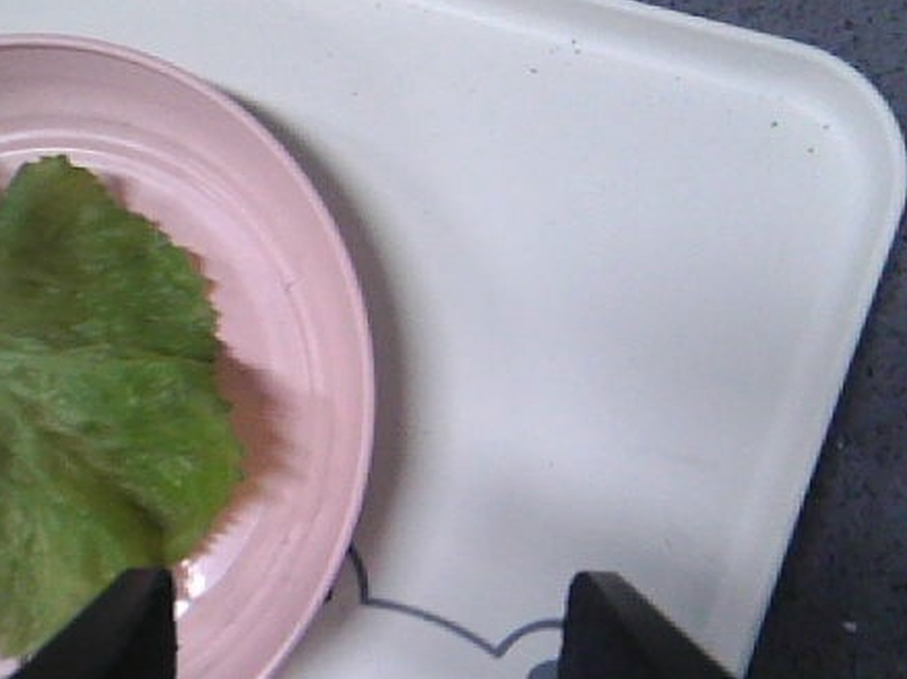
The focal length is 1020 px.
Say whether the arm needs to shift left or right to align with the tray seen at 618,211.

The answer is right.

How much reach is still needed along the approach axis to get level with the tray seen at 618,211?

Approx. 156 millimetres.

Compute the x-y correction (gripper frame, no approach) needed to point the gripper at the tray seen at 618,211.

Shift 63 millimetres to the right and 21 millimetres up.

